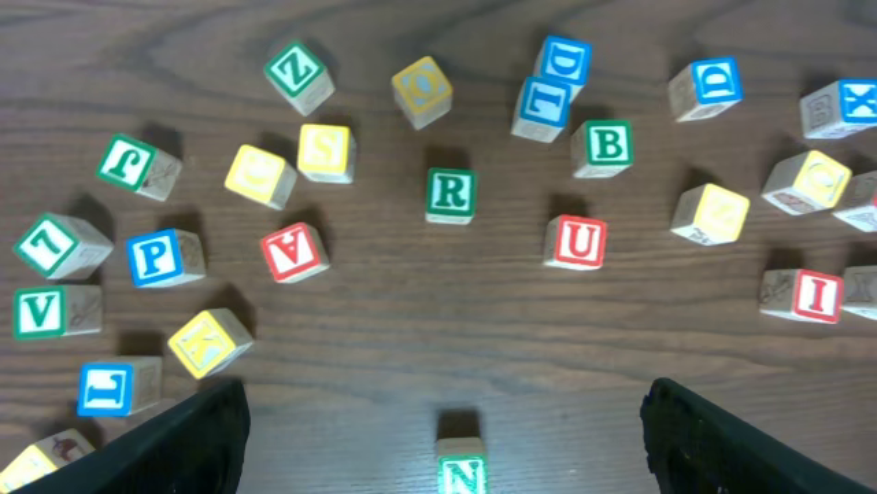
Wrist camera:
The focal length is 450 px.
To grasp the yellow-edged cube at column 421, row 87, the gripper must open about 35 mm.
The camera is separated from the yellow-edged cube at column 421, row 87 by 284 mm.
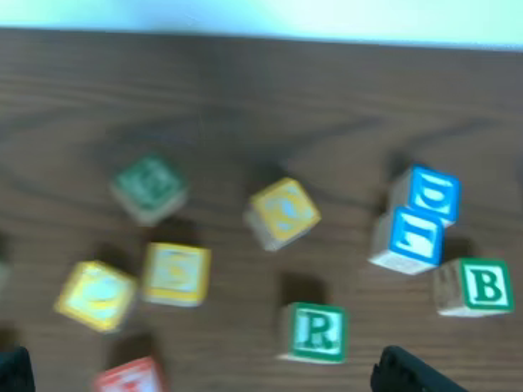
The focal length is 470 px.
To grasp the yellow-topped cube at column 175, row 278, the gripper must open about 34 mm.
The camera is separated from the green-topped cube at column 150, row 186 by 273 mm.
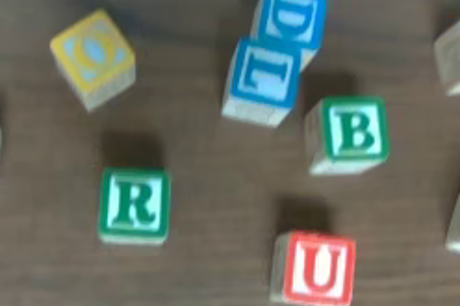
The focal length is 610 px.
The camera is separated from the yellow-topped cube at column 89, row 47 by 274 mm.
